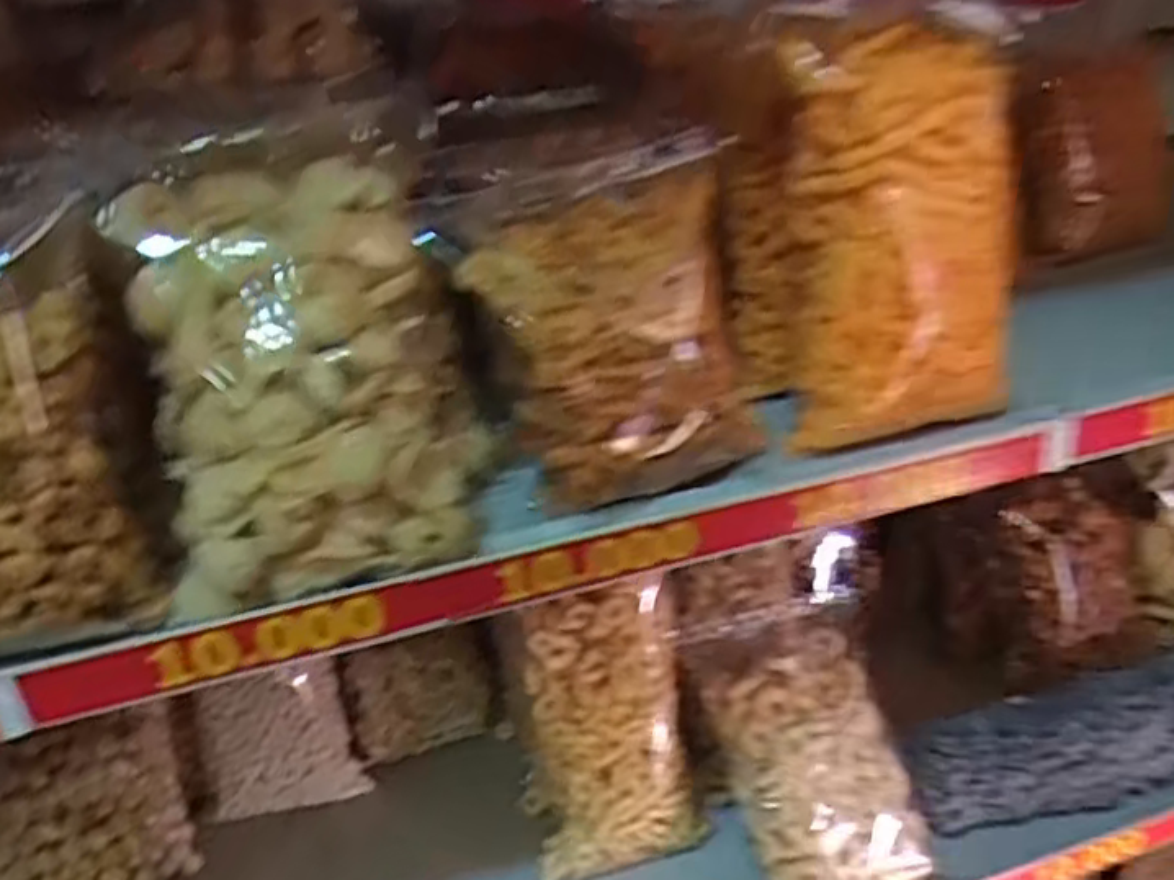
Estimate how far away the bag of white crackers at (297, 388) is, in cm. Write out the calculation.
Edges: (245, 169), (326, 587)
Physical size ≈ 18.3 cm
Apparent size = √((326 − 245)² + (587 − 169)²) = 426 px
Focal length ≈ 990 px
Depth = focal length × physical size / apparent size = 990 × 18.3 / 426 = 42.5 cm
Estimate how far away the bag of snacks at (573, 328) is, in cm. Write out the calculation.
Edges: (538, 94), (604, 504)
Physical size ≈ 18.3 cm
Apparent size = √((604 − 538)² + (504 − 94)²) = 415 px
Depth = focal length × physical size / apparent size = 990 × 18.3 / 415 = 43.7 cm
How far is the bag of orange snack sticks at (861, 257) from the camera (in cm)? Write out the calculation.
Edges: (869, 10), (891, 437)
Physical size ≈ 20.8 cm
Apparent size = √((891 − 869)² + (437 − 10)²) = 428 px
Depth = focal length × physical size / apparent size = 990 × 20.8 / 428 = 48.1 cm
